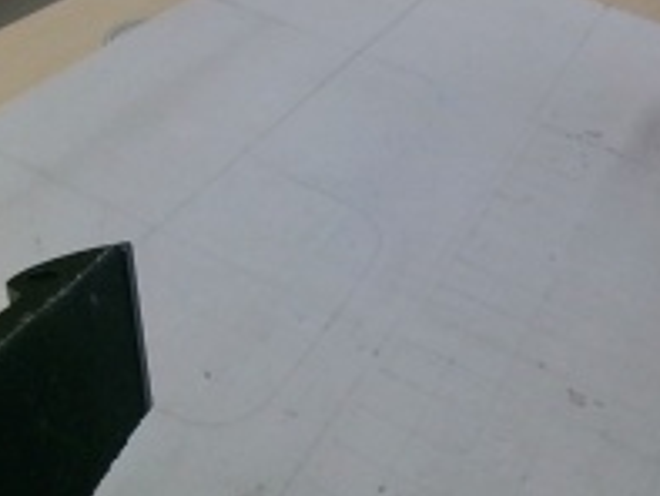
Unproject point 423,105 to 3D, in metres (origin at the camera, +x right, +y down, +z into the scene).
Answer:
(0.060, -0.090, 0.455)

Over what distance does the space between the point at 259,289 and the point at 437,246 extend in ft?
0.304

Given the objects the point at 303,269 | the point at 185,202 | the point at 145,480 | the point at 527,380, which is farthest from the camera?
the point at 185,202

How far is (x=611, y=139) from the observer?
1.458ft

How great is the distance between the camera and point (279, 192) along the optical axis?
0.390 metres

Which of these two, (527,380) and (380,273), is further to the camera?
(380,273)

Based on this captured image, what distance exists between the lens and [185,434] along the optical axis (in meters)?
0.289

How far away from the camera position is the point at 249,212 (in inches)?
14.85

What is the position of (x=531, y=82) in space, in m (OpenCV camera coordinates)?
(0.138, -0.114, 0.483)

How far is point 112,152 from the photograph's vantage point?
1.325ft

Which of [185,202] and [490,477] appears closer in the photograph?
[490,477]

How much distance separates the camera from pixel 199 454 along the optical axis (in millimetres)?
283

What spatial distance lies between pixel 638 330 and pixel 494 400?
8.8 cm

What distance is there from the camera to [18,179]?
38.3 cm

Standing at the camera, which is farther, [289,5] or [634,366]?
[289,5]

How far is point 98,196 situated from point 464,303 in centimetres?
18.9

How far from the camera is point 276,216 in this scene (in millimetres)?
377

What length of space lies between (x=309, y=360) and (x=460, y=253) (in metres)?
0.101

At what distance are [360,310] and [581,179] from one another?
0.554ft

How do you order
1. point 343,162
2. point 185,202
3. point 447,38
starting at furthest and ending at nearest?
point 447,38 → point 343,162 → point 185,202

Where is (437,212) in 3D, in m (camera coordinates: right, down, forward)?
(0.058, -0.019, 0.386)

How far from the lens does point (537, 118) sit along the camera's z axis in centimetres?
45.4

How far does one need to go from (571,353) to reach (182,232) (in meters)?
0.194
